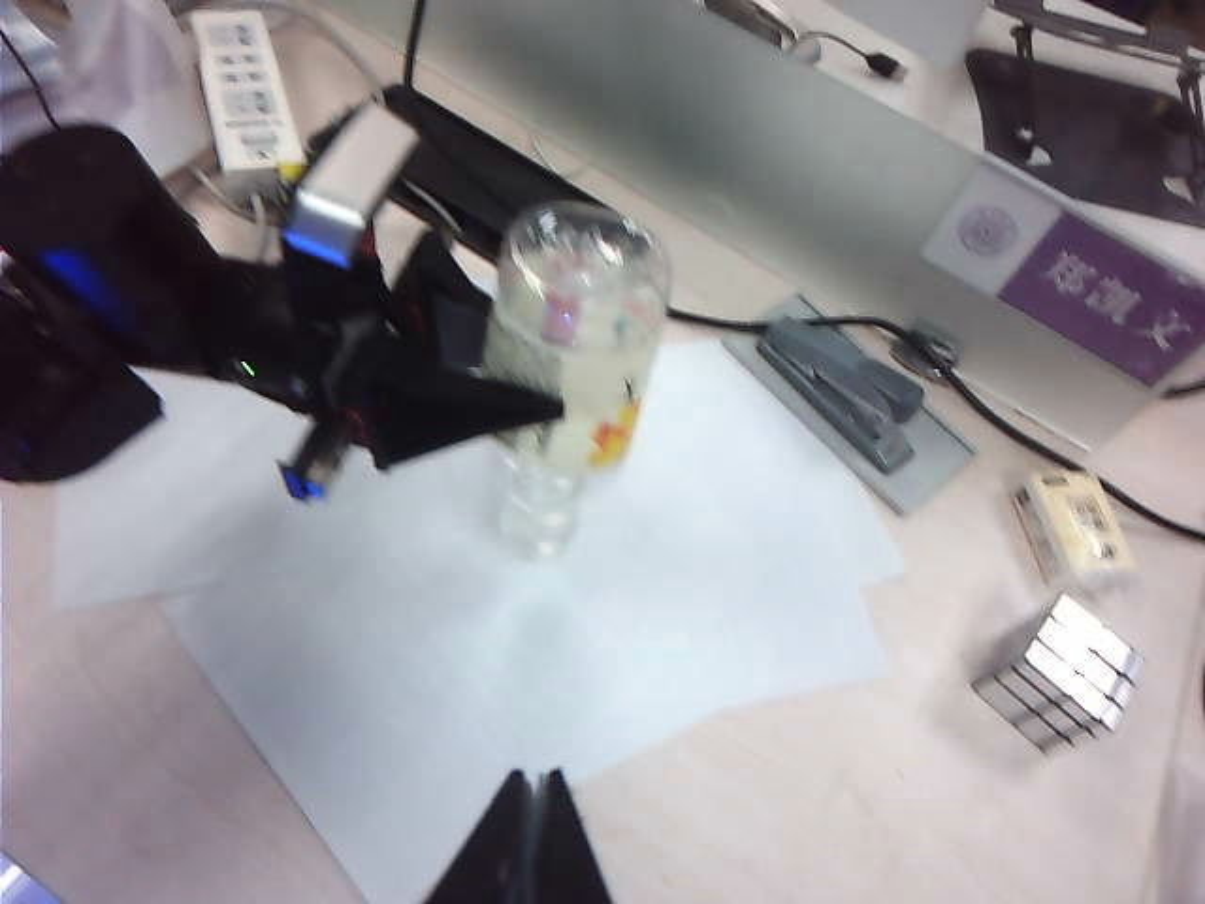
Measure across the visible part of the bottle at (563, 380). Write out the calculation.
Physical size: about 7.1 cm
Endpoints: (482, 366), (645, 394)
Apparent size = sqrt((645 - 482)^2 + (394 - 366)^2) = 165 px
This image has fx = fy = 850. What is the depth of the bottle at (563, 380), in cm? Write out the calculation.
Distance = focal length * physical size / apparent size = 850 * 7.1 / 165 = 36.6 cm
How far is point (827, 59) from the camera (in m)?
0.755
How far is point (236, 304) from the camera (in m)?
0.369
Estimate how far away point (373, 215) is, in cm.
31.0
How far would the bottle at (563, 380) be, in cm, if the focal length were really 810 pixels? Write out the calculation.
Distance = focal length * physical size / apparent size = 810 * 7.1 / 165 = 34.9 cm
